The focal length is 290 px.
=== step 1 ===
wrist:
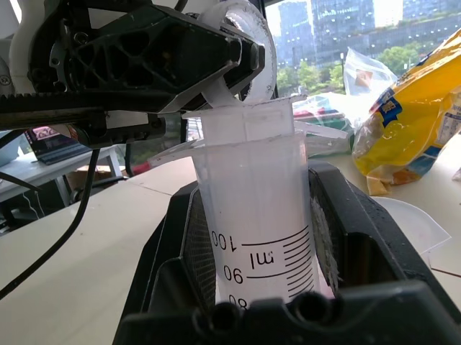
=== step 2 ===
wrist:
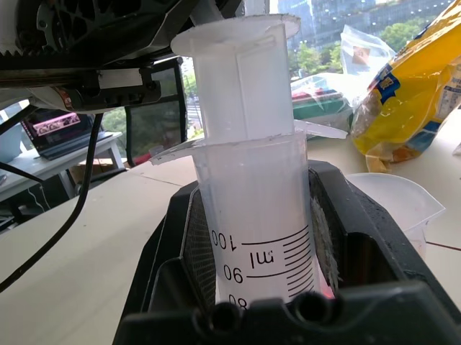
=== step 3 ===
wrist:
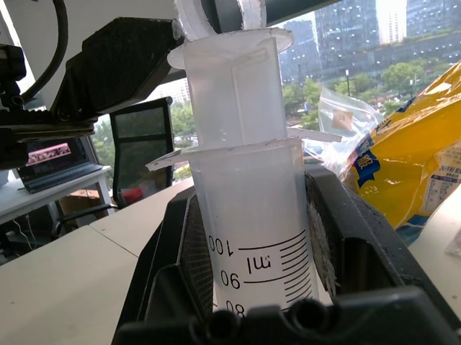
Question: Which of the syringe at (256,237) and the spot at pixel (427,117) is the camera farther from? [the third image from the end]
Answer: The spot at pixel (427,117).

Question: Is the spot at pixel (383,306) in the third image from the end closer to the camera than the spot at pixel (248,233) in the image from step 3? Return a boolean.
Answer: True

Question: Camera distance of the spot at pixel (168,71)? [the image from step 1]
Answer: About 8.5 centimeters.

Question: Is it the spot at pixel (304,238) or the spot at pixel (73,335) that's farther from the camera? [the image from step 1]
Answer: The spot at pixel (73,335).

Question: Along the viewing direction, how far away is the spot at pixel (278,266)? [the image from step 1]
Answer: About 8.2 centimeters.

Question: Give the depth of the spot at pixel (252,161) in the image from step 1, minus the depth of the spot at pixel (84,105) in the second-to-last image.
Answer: -2.7 centimeters.

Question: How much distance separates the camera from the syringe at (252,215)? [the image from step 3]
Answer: About 7.8 centimeters.

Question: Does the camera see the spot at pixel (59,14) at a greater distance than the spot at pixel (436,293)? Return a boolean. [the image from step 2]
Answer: True

